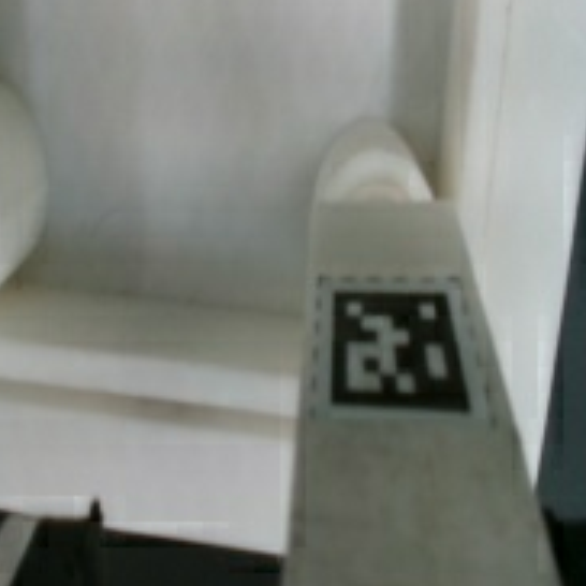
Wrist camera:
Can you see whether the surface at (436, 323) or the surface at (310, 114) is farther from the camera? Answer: The surface at (310, 114).
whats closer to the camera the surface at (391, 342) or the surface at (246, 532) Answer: The surface at (391, 342).
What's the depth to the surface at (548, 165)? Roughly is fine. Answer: Roughly 0.12 metres.
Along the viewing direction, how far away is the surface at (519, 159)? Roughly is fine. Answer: Roughly 0.12 metres.
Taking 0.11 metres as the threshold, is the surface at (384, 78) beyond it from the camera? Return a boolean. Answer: True
